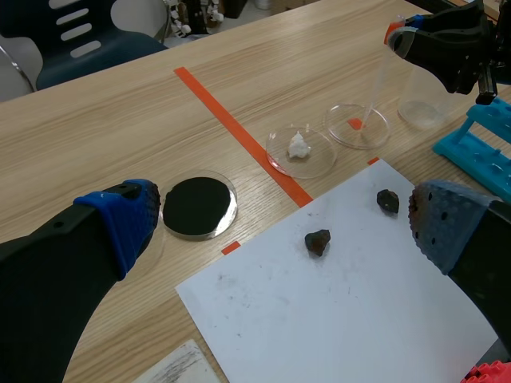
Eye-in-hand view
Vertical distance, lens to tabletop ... 30cm
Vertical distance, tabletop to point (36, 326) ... 23cm
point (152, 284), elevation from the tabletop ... 0cm
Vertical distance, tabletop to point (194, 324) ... 0cm
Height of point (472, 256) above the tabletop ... 22cm
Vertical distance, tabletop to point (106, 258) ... 22cm
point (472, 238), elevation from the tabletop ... 23cm
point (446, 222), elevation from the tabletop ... 22cm
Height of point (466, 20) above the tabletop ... 16cm
